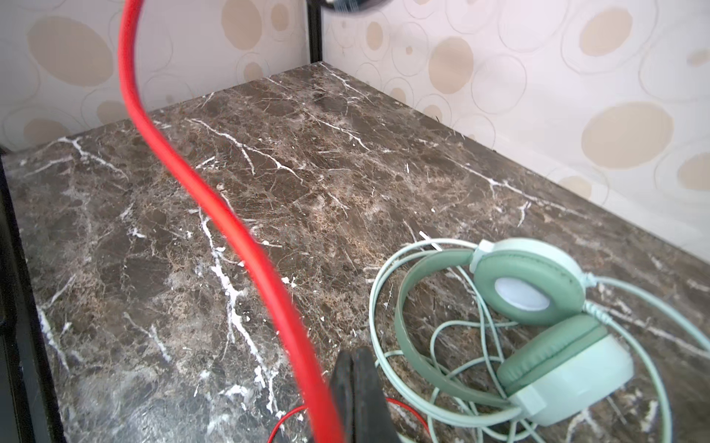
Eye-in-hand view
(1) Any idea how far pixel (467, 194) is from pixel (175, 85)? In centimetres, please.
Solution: 69.0 centimetres
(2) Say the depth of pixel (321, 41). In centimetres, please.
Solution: The depth is 77.1 centimetres.
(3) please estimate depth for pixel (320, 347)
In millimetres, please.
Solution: Around 271 millimetres.
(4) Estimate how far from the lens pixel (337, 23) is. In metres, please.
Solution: Looks like 0.701 metres.
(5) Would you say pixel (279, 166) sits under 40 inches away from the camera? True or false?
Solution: true
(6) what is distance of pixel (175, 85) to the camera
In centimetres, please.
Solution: About 58.8 centimetres from the camera.
